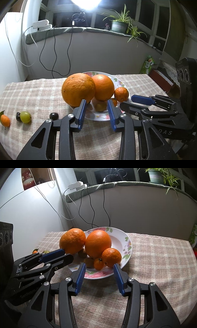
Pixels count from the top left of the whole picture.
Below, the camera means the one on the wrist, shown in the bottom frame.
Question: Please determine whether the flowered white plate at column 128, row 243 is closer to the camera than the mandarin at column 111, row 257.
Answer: Nope.

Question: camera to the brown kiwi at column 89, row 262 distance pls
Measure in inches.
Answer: 6.9 in, roughly.

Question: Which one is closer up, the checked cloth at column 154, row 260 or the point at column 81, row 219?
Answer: The nearer one is the checked cloth at column 154, row 260.

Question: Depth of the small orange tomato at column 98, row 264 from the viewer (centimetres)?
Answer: Looks like 15.6 cm.

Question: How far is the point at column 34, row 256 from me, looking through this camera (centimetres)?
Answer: It's 11.4 cm away.

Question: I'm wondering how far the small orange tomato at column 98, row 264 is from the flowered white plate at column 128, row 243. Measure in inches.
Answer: approx 3.5 in

